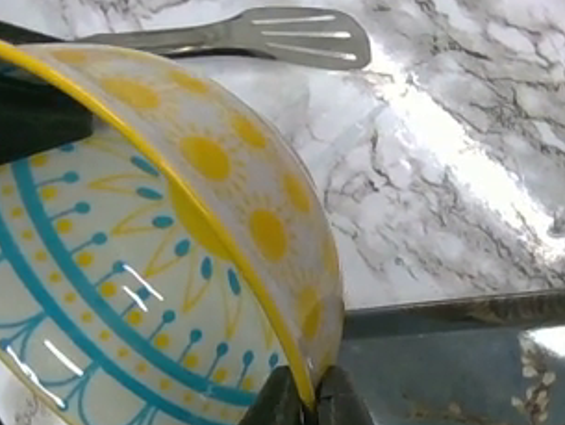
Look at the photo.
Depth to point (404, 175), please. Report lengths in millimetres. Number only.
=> 329
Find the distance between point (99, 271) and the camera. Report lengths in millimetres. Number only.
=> 207
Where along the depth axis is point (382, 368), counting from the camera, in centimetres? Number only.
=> 31.0
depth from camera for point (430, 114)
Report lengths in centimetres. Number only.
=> 33.0
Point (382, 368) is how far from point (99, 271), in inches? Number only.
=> 5.8
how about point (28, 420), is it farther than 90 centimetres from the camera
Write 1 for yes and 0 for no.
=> 0
